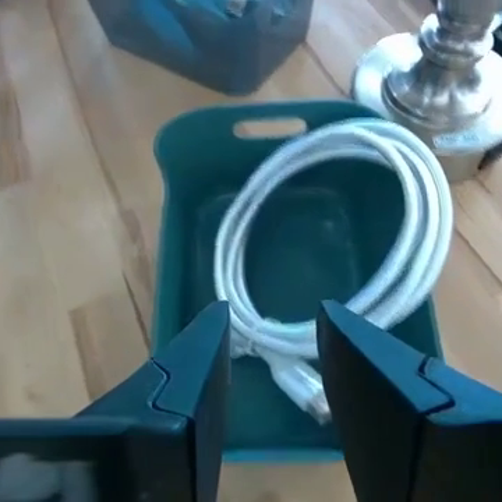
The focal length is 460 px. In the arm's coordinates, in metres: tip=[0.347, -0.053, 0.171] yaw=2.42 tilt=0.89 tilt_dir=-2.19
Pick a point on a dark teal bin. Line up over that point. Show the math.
Dark teal bin: at (169, 279)
Going straight down, the gripper lands at: (295, 433)
Offset right in the picture: about -0.070 m
Offset up in the picture: about 0.081 m
Picture right, in the arm's axes = (cos(yaw), sin(yaw)) = (cos(2.42), sin(2.42)) = (-0.751, 0.661)
Picture up, in the arm's axes = (-sin(yaw), cos(yaw)) = (-0.661, -0.751)
Move = offset right * picture right + offset up * picture up = -0.070 * (-0.751, 0.661) + 0.081 * (-0.661, -0.751) = (-0.001, -0.107) m
New position = tip + move = (0.347, -0.053) + (-0.001, -0.107) = (0.346, -0.160) m
Length of the move = sqrt((-0.001)^2 + (-0.107)^2) = 0.107 m
Already lined up (within 0.02 m)? 0.107 >= 0.02, so no
